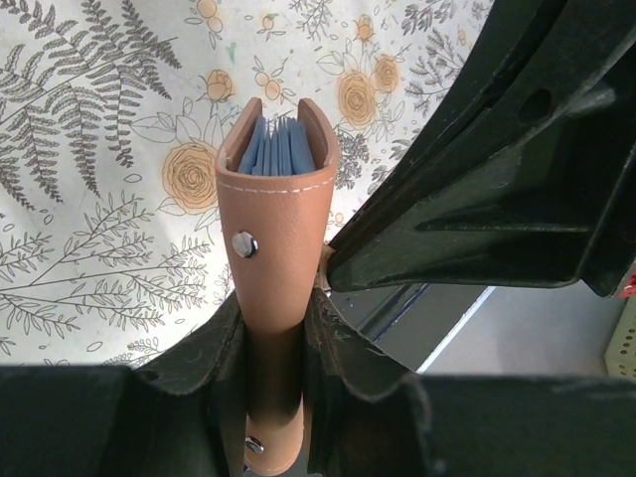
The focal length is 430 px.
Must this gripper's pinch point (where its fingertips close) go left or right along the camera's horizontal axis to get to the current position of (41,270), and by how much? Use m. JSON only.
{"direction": "left", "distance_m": 0.119}

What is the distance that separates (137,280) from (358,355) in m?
0.174

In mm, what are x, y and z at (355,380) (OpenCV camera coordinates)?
(6, 24, 71)

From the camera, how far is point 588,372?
0.657m

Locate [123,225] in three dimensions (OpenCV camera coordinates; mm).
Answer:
(-103, -7, 218)

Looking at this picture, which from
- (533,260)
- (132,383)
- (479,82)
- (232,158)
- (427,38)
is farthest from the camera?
(427,38)

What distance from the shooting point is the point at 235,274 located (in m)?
0.102

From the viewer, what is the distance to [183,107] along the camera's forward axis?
23.7 cm

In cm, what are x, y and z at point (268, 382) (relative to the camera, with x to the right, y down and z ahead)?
(-1.3, 3.9, 11.4)

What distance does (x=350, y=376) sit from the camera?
0.239 feet

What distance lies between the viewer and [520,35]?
0.113 m

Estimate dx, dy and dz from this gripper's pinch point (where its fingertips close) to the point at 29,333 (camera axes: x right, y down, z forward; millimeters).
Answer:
(-124, 25, 43)

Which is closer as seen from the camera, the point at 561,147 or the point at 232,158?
the point at 232,158

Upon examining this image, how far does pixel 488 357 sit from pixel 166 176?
388 millimetres

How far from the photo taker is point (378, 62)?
340 millimetres

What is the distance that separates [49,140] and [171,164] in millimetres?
61

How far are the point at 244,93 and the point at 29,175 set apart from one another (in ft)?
0.428

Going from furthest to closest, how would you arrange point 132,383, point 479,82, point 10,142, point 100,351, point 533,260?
point 100,351
point 10,142
point 533,260
point 479,82
point 132,383

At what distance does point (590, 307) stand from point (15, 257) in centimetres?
71.5

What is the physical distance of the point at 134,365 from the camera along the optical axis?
0.225 m

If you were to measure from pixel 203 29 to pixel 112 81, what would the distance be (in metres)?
0.064

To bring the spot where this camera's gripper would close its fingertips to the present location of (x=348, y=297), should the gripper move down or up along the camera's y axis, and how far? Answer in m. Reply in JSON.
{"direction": "down", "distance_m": 0.025}

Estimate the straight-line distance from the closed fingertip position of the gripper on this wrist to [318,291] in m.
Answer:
0.020

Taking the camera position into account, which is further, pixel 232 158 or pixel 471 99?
pixel 471 99

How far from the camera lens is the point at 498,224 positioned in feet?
0.428

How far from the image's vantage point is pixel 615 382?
3.5cm
